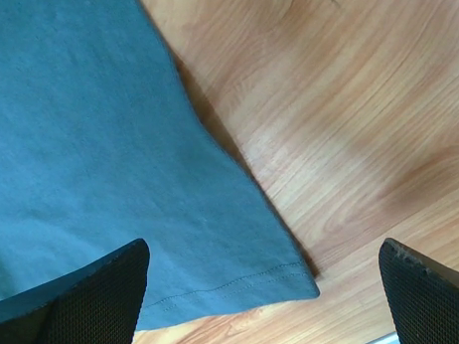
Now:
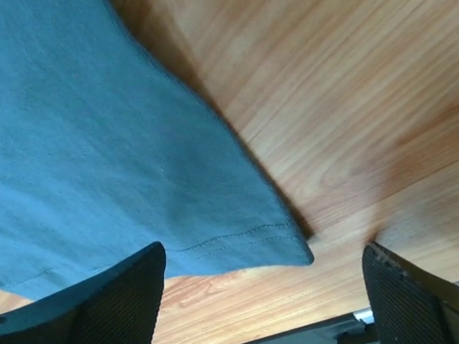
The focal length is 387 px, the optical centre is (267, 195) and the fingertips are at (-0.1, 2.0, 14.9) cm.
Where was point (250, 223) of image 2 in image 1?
[269, 263]
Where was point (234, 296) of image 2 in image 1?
[251, 338]
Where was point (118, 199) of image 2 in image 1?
[166, 245]
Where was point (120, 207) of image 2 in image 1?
[166, 252]
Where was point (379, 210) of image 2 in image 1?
[368, 250]
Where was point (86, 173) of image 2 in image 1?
[145, 224]
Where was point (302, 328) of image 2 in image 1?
out of view
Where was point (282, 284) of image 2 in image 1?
[292, 323]
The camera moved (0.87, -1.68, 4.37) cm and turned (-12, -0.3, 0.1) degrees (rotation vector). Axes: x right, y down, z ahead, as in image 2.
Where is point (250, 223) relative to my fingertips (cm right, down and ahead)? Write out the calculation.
Same point in image 1: (269, 263)
Lens distortion: small
Without the rotation = (269, 263) rotated by (12, 0.3, -0.1) degrees = (271, 181)
Shift in y = 181 − 223 = -42 px
Pixels from centre = 181 − 195 = -14 px
Depth = (focal length × move down − pixels from centre × move ahead) / shift = (387 × (-1.68) − (-14) × 4.37) / (-42) = (-650.16 − (-61.18)) / (-42) = -588.98 / (-42) = 14.0 cm
Right of the camera = (x − centre x) × depth / focal length = (250 − 267) × 14.0 / 387 = -0.6 cm
Down from the camera = (y − centre y) × depth / focal length = (223 − 195) × 14.0 / 387 = 1.0 cm
Offset = (right, down, depth) − fingertips = (-0.6, 1.0, 14.0) − (-0.1, 2.0, 14.9) = (-0.5, -1.0, -0.9) cm
Between the fingers? maybe
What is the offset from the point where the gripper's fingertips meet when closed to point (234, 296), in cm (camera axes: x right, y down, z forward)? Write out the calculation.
Same point in image 1: (251, 338)
Lens distortion: small
Without the rotation = (251, 338) rotated by (12, 0.3, -0.1) degrees = (254, 251)
Shift in y = 251 − 296 = -45 px
Pixels from centre = 251 − 195 = 56 px
Depth = (focal length × move down − pixels from centre × move ahead) / shift = (387 × (-1.68) − 56 × 4.37) / (-45) = (-650.16 − 244.72) / (-45) = -894.88 / (-45) = 19.9 cm
Right of the camera = (x − centre x) × depth / focal length = (234 − 267) × 19.9 / 387 = -1.7 cm
Down from the camera = (y − centre y) × depth / focal length = (296 − 195) × 19.9 / 387 = 5.2 cm
Offset = (right, down, depth) − fingertips = (-1.7, 5.2, 19.9) − (-0.1, 2.0, 14.9) = (-1.6, 3.2, 5.0) cm
Between the fingers? no
